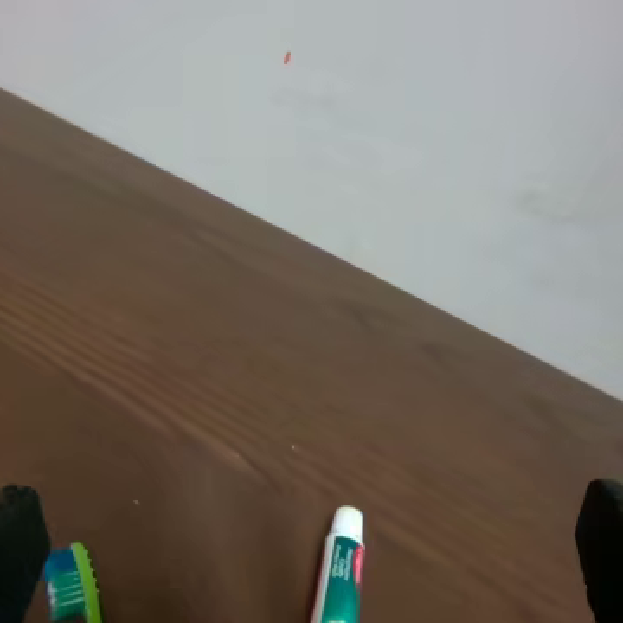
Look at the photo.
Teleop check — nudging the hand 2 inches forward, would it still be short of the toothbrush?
Yes

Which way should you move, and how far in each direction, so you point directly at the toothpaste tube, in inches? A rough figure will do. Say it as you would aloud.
One inch right / six inches down

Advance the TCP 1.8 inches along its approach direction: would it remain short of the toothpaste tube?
Yes

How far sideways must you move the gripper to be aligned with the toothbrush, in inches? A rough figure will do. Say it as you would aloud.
Four inches left

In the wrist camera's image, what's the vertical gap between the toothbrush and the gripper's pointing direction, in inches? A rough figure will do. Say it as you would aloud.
Five inches down

